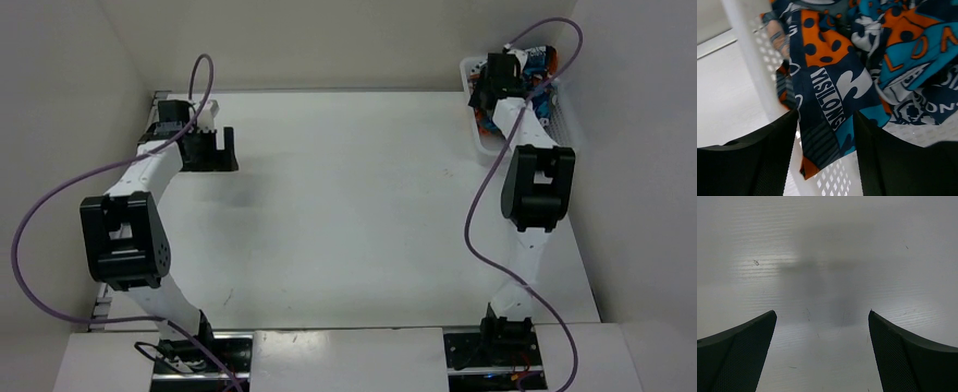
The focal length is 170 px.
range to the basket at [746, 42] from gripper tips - 10 centimetres.
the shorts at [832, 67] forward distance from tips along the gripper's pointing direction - 4 centimetres.
